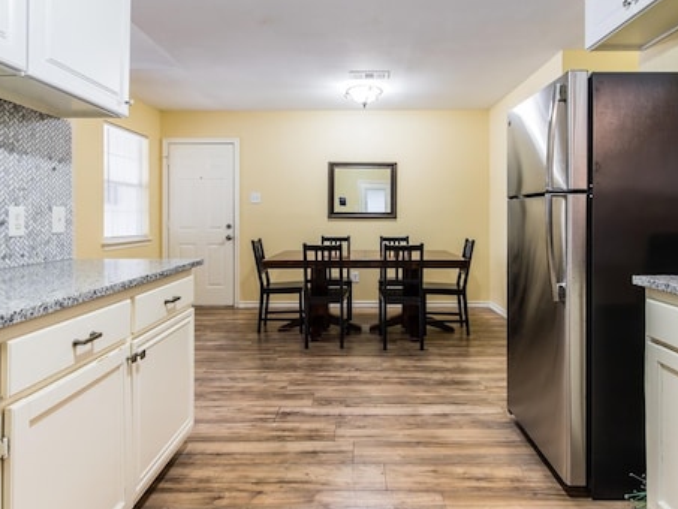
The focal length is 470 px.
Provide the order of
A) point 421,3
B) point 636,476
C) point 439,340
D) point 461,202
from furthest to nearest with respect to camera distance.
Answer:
point 461,202 → point 439,340 → point 421,3 → point 636,476

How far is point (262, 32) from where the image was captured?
318 cm

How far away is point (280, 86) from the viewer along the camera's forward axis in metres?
4.47

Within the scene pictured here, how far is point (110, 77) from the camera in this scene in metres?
1.90

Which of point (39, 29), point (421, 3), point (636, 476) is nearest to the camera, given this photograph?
point (39, 29)

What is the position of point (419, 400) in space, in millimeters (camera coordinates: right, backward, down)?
(485, -2824, 863)

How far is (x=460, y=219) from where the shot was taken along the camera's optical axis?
551 centimetres

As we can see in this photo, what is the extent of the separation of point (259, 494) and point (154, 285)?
0.91 metres

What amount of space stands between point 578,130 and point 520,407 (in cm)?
135

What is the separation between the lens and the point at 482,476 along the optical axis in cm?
198

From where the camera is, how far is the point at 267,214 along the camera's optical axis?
221 inches

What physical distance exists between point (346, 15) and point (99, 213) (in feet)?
9.02

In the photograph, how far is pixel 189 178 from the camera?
5.62m

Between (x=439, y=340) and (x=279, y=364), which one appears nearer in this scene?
(x=279, y=364)

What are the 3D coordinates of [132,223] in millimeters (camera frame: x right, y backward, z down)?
(-2176, -5068, -333)

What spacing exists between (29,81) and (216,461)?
1.66 metres

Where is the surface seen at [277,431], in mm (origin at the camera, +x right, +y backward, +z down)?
(-304, -2433, 889)

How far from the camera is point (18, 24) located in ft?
4.57

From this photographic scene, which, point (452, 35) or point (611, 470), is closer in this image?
point (611, 470)

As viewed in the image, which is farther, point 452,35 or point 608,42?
point 452,35

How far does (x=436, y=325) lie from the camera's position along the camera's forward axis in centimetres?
449

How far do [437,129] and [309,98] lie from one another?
158 cm

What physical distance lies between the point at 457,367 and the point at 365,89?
2.47 meters
